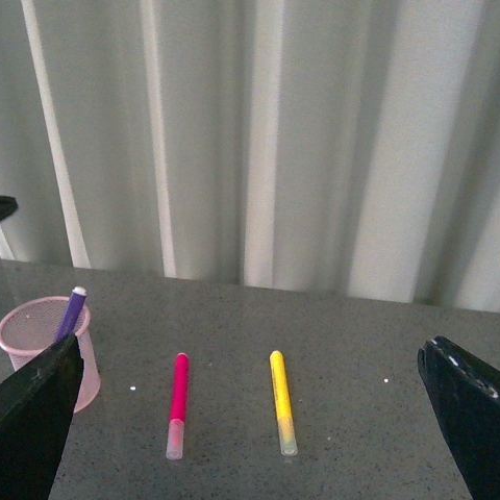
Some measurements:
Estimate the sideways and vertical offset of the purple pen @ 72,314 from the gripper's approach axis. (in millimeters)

141 mm left, 177 mm down

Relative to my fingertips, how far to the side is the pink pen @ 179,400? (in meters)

0.042 m left

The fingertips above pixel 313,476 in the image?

Yes

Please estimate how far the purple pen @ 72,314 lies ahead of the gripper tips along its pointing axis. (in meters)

0.237 m

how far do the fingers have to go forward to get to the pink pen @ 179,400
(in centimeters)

22.9 cm

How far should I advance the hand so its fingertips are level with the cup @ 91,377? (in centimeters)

24.5 cm

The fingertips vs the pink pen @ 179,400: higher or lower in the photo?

Higher

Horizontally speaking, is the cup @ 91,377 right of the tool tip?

No

